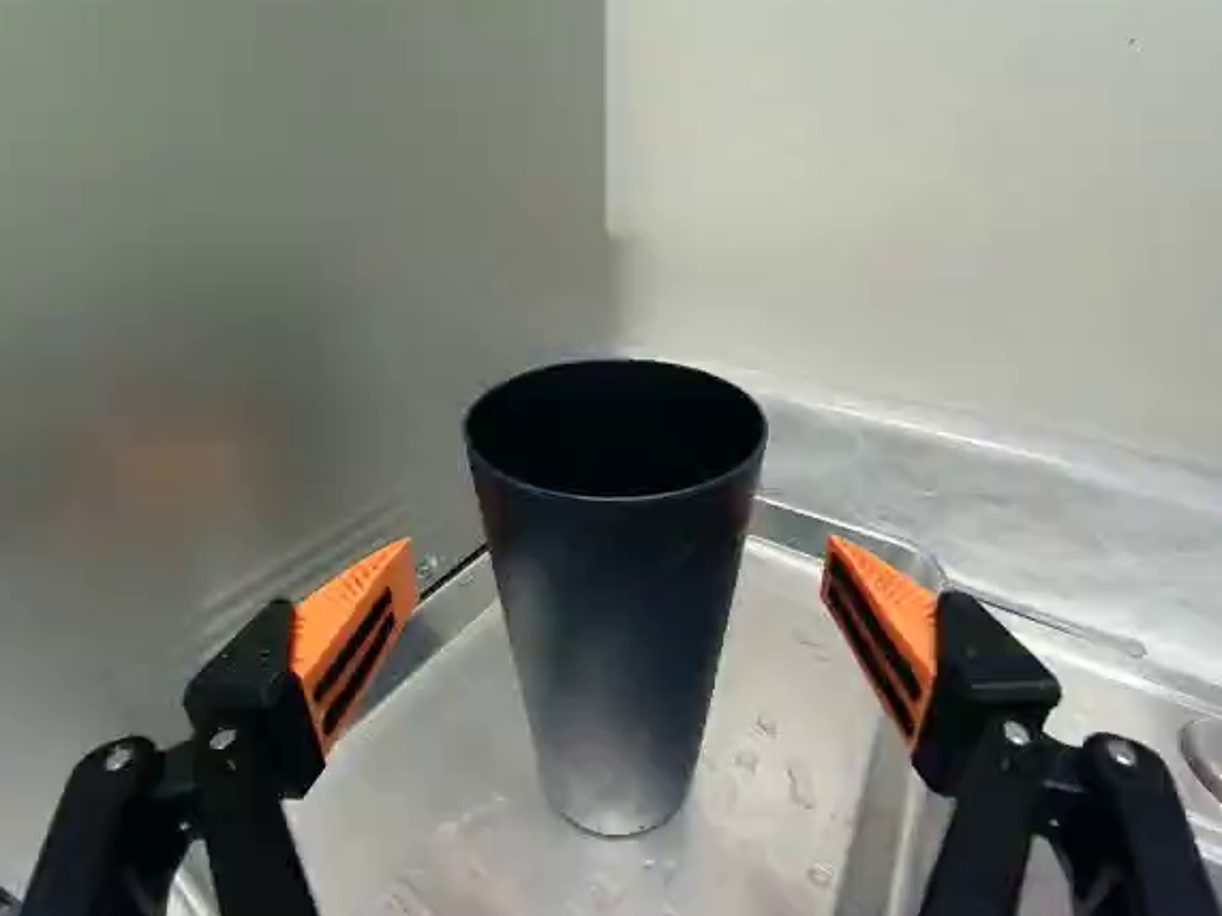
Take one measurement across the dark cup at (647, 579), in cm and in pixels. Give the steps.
Real span: about 16.1 cm
Opposite edges: (599, 360), (691, 774)
Apparent span = sqrt((691 - 599)^2 + (774 - 360)^2) = 424 px
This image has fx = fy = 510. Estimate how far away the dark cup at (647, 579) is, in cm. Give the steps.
Depth = focal length * real span / apparent span = 510 * 16.1 / 424 = 19.4 cm
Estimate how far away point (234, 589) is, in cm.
18.6
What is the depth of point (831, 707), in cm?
24.4
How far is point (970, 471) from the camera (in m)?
0.30
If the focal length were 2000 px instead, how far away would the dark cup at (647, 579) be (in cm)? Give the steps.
Depth = focal length * real span / apparent span = 2000 * 16.1 / 424 = 75.9 cm
